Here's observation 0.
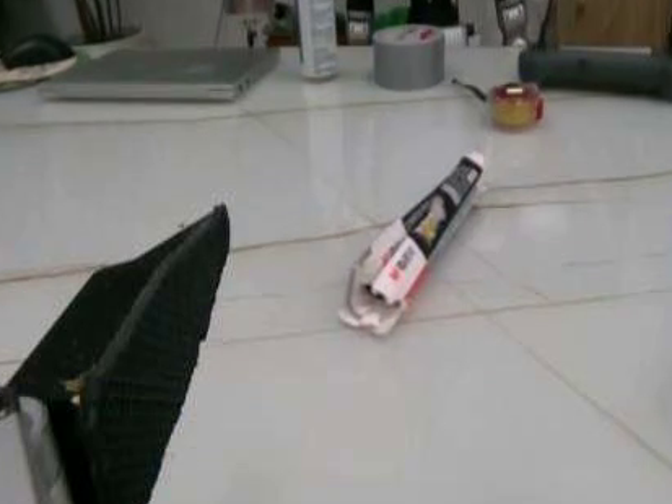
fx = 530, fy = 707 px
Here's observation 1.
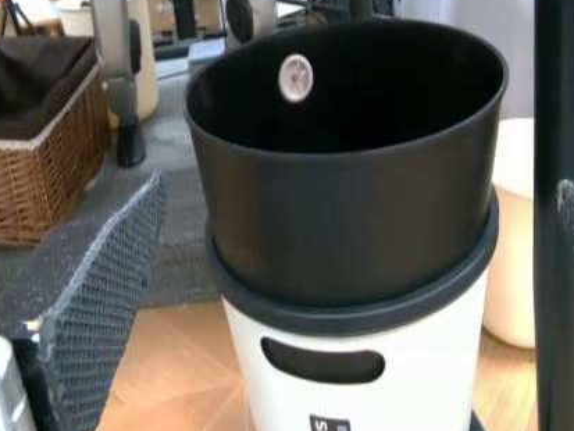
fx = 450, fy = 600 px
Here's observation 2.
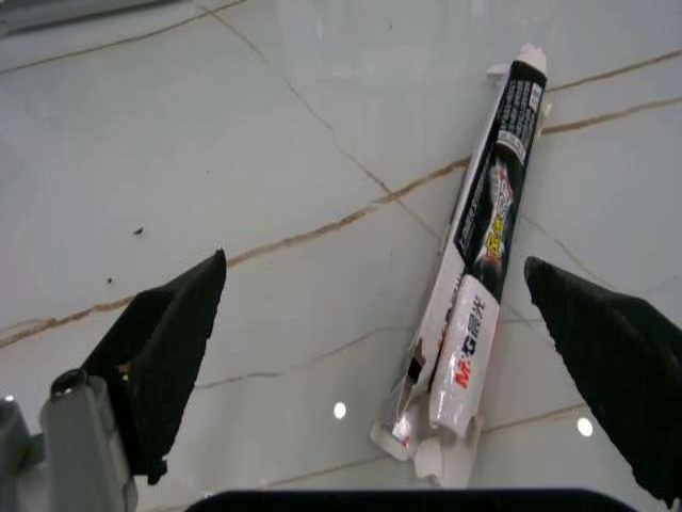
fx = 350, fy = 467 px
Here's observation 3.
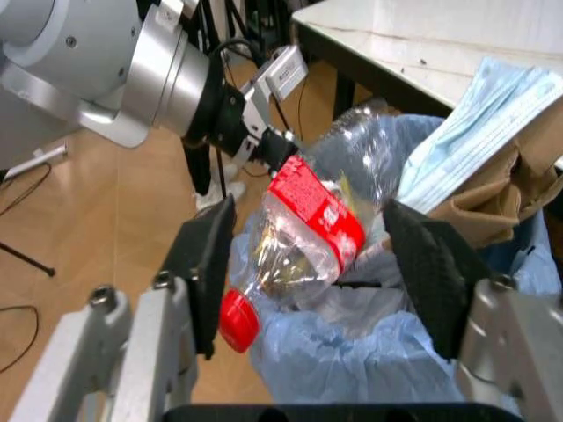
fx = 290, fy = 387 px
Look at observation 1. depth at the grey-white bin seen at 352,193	0.233 meters
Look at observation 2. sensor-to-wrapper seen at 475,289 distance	0.147 meters
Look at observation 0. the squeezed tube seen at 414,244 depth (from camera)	0.381 meters
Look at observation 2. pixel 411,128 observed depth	0.237 meters
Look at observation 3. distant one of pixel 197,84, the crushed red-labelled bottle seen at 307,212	pixel 197,84
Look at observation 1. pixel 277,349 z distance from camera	0.304 meters
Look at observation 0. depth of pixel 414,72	0.707 meters
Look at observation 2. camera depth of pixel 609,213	0.180 meters
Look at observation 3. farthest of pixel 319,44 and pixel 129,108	pixel 319,44
